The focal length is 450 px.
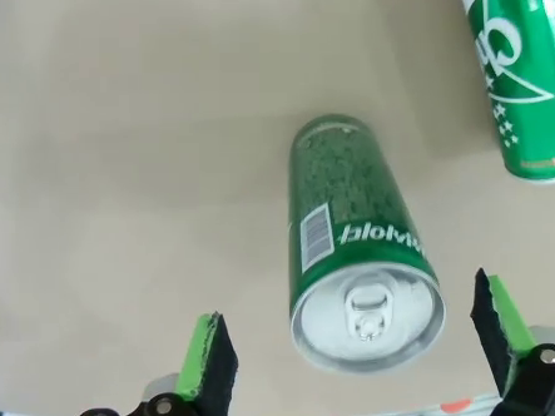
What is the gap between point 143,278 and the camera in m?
0.30

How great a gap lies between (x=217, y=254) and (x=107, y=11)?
0.16 m

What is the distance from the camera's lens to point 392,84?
228 mm

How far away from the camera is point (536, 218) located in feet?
0.89

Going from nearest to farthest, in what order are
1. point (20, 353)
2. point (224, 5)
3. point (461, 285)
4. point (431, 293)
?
point (431, 293) < point (224, 5) < point (461, 285) < point (20, 353)

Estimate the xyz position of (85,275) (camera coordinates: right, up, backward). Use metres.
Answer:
(-0.137, -0.048, -0.303)

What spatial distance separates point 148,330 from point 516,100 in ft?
0.96

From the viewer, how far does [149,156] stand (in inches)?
10.00

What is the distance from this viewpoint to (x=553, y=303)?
1.024 feet

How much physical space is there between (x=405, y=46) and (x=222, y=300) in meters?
0.20

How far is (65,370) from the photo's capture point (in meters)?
0.36

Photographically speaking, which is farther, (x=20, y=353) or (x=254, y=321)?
(x=20, y=353)

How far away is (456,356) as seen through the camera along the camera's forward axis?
0.34 metres

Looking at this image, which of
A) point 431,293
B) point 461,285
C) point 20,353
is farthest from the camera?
point 20,353

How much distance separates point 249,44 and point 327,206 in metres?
0.11

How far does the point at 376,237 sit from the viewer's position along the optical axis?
0.448 feet

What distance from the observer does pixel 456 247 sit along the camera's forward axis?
0.28 m

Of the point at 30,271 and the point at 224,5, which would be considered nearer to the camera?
the point at 224,5

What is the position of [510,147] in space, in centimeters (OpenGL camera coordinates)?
(11.8, 3.1, -20.8)

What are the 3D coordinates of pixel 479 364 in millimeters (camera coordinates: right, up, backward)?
(171, -136, -347)

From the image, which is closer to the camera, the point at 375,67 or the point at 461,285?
the point at 375,67

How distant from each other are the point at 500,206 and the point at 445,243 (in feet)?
0.14

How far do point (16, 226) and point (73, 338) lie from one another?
4.39 inches
